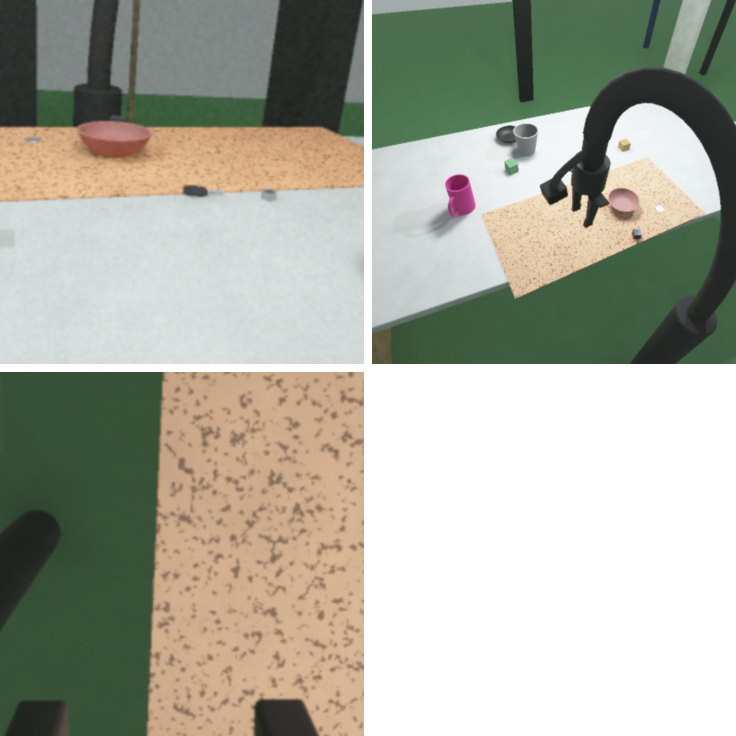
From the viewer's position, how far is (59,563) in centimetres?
111.1

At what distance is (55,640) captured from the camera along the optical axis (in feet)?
3.779

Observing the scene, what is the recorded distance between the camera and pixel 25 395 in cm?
102.6

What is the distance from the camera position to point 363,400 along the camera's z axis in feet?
1.057
